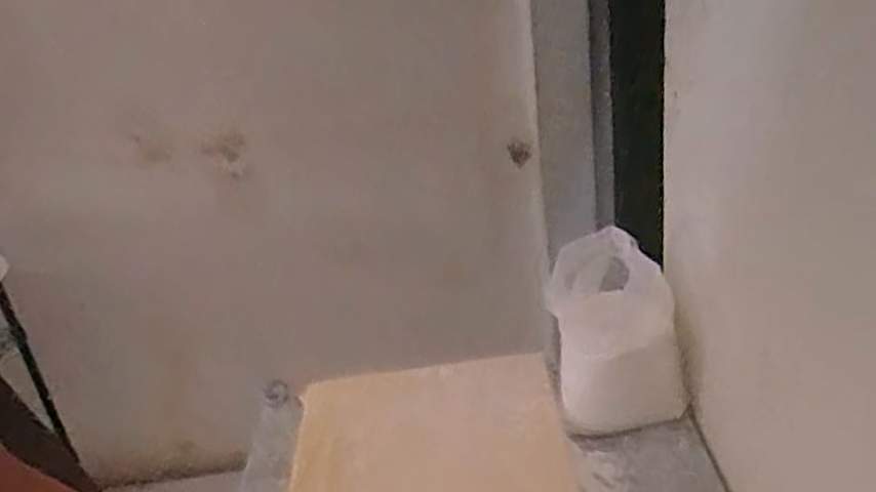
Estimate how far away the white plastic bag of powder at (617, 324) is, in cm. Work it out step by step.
Opposite edges: (598, 229), (631, 429)
Actual size: about 16.9 cm
Apparent size = sqrt((631 - 598)^2 + (429 - 229)^2) = 203 px
Focal length: about 750 px
Depth = focal length * actual size / apparent size = 750 * 16.9 / 203 = 62.4 cm
